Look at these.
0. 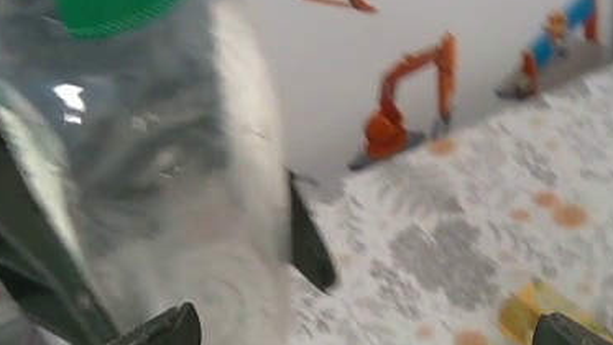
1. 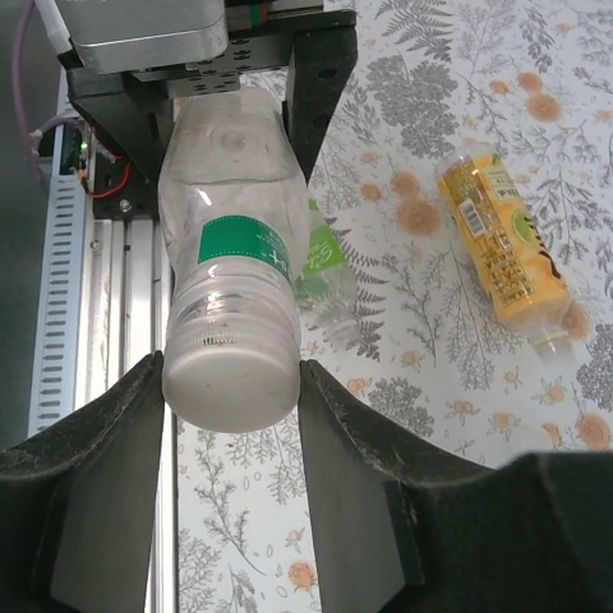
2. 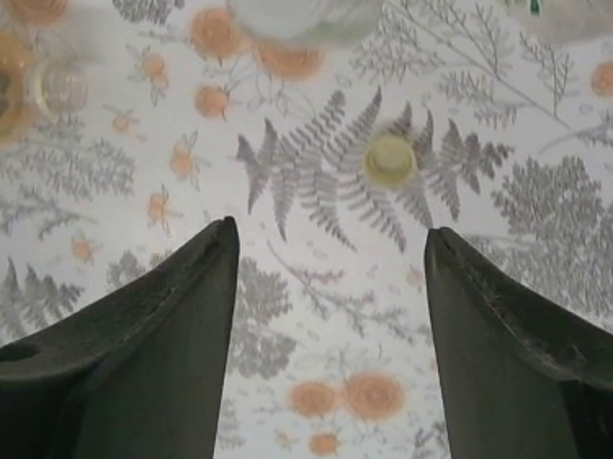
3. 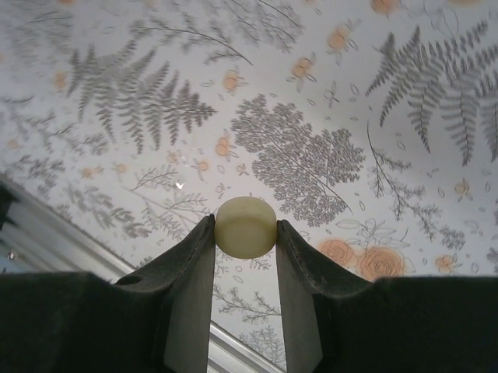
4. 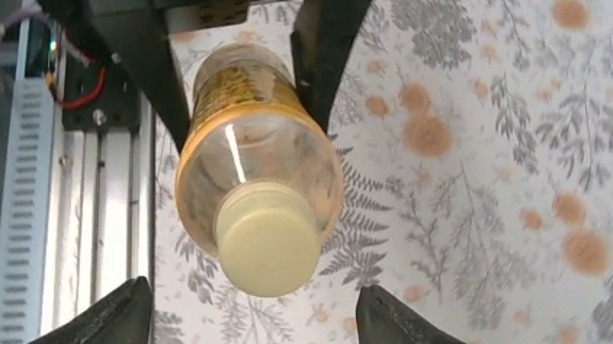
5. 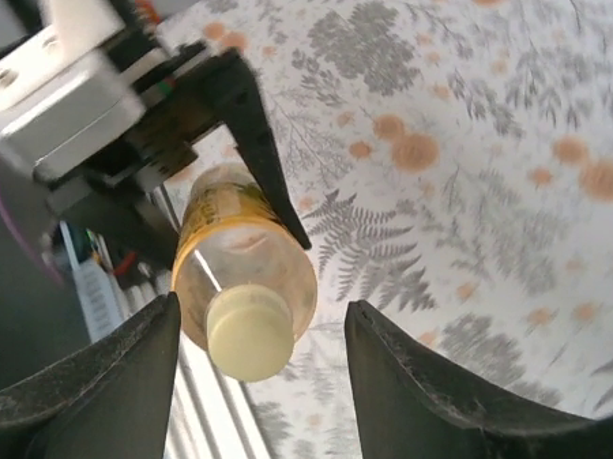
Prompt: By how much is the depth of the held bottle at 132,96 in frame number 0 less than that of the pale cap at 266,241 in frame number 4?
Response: 0.03 metres

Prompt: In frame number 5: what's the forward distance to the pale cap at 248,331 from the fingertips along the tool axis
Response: about 0.01 metres

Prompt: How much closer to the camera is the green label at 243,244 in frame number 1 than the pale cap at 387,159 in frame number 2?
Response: 0.21 metres

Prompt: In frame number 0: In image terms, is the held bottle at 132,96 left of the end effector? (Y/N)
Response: Y

